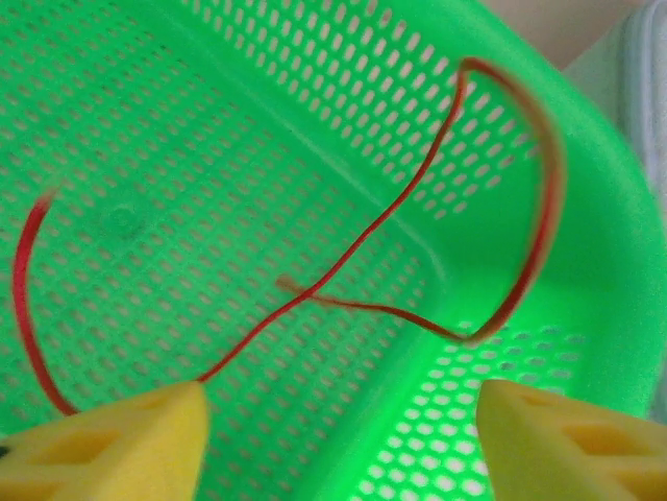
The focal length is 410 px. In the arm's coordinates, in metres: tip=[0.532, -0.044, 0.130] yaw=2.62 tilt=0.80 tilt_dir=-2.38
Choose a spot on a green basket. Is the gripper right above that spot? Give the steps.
Green basket: pixel (223, 140)
Going straight down, the gripper lands at: (279, 392)
Error right in the image ~ -0.033 m
Error up in the image ~ 0.122 m
Image right, in the arm's axes = (cos(yaw), sin(yaw)) = (cos(2.62), sin(2.62)) = (-0.867, 0.498)
Image up, in the arm's axes = (-sin(yaw), cos(yaw)) = (-0.498, -0.867)
Move = error right * image right + error up * image up = -0.033 * (-0.867, 0.498) + 0.122 * (-0.498, -0.867) = (-0.032, -0.122) m
Goal = tip + move = (0.532, -0.044) + (-0.032, -0.122) = (0.500, -0.166) m
Length of the move = sqrt((-0.032)**2 + (-0.122)**2) = 0.126 m
Lined up (within 0.02 m)? 0.126 >= 0.02, so no
